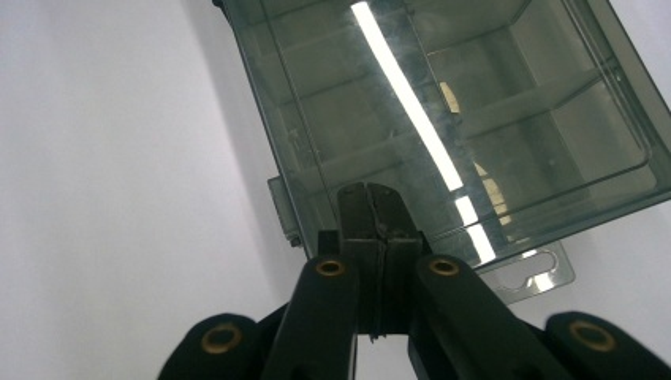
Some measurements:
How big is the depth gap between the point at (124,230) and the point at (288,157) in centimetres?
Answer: 4.1 cm
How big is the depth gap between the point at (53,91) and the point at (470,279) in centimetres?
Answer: 11.3 cm
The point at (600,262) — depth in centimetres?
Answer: 15.9 cm
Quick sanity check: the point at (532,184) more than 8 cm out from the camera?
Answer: yes
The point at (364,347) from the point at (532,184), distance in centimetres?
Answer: 10.9 cm
